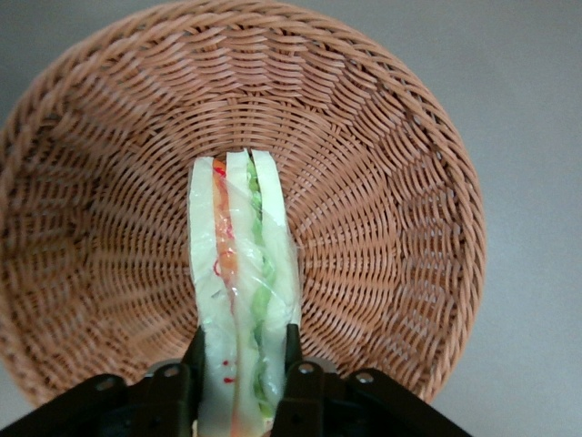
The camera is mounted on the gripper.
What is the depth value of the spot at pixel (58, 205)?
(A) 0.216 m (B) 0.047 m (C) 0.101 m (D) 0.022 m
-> (A)
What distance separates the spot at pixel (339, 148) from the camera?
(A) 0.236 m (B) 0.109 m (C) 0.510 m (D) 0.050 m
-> (A)
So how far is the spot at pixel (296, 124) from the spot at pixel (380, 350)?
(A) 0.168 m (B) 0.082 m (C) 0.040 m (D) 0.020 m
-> (A)
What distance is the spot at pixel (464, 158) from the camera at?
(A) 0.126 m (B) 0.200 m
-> (B)
